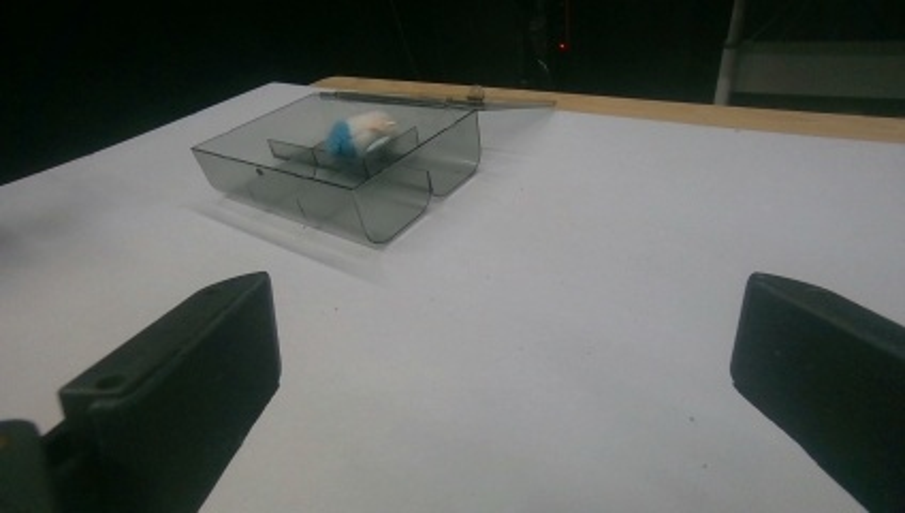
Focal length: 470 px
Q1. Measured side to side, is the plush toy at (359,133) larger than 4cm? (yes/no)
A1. No

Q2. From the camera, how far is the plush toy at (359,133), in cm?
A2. Around 33.6cm.

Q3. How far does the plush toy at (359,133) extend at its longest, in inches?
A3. It measures roughly 2.0in.

